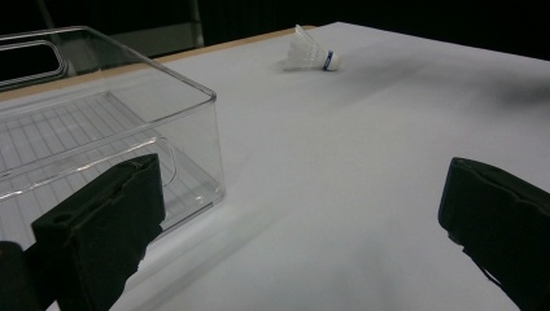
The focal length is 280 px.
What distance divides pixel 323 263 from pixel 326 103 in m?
0.213

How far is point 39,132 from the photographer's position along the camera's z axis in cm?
27.5

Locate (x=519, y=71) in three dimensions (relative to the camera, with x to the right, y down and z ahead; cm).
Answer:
(36.6, -12.6, 41.9)

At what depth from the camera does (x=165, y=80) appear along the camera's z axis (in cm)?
19.9

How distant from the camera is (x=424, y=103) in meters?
0.334

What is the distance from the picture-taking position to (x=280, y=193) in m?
0.210

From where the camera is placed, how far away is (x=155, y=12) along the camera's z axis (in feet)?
5.710

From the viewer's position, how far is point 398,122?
0.296 metres

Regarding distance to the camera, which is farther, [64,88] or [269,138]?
[64,88]

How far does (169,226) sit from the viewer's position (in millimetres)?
178

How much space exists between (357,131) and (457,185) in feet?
0.686

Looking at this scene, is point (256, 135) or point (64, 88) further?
point (64, 88)

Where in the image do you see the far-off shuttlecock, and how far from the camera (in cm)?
(309, 53), 39.7 cm

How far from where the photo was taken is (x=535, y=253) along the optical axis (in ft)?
0.198

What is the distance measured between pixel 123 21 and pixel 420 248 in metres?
1.987

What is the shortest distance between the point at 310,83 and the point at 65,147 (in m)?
0.285

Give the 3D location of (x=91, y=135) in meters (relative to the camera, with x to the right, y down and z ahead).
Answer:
(-0.179, -0.020, 0.273)
